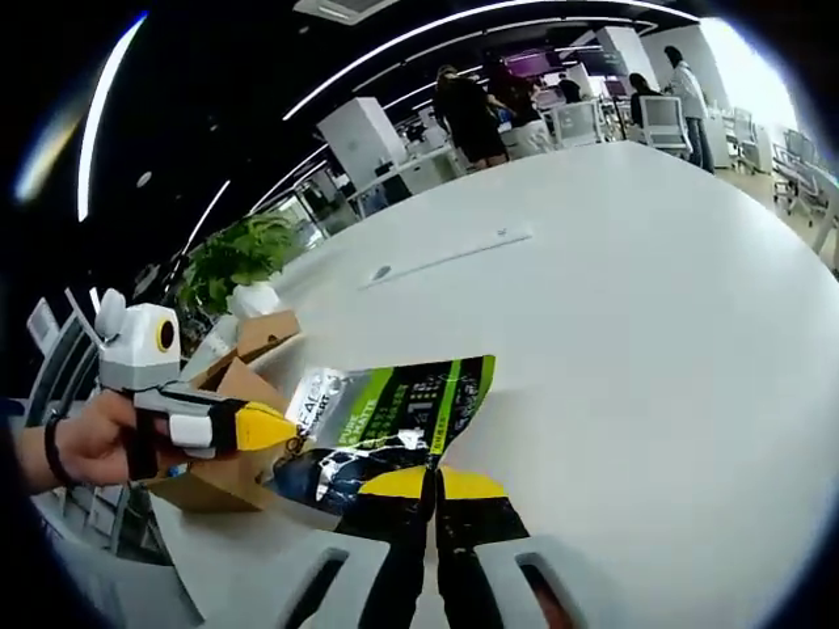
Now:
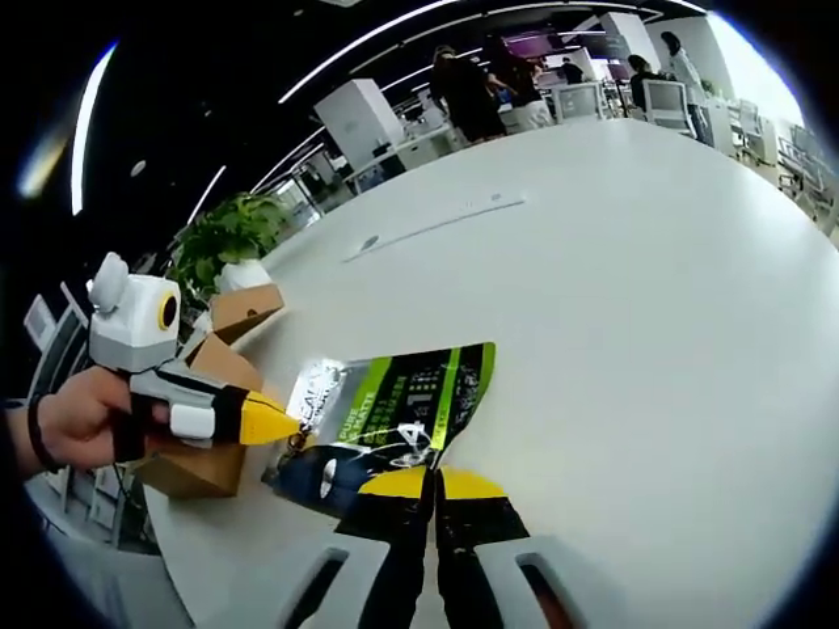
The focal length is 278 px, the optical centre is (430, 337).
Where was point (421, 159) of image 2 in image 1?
[424, 181]
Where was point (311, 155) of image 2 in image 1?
[313, 172]
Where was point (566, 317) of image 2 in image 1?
[567, 350]
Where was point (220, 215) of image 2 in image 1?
[232, 237]
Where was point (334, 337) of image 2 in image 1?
[355, 364]
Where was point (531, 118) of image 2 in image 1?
[530, 138]
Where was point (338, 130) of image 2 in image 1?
[341, 148]
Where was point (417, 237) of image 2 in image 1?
[428, 269]
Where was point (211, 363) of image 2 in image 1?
[236, 387]
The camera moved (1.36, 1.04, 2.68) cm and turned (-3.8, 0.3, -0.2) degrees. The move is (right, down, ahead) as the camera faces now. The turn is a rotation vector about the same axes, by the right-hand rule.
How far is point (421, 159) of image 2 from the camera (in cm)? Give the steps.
Same point in image 1: (424, 181)
Lens distortion: too large to triangulate
Estimated depth ≈ 259.8 cm
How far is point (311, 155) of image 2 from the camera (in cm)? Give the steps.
Same point in image 1: (313, 172)
Lens distortion: too large to triangulate
Estimated depth ≈ 463.2 cm
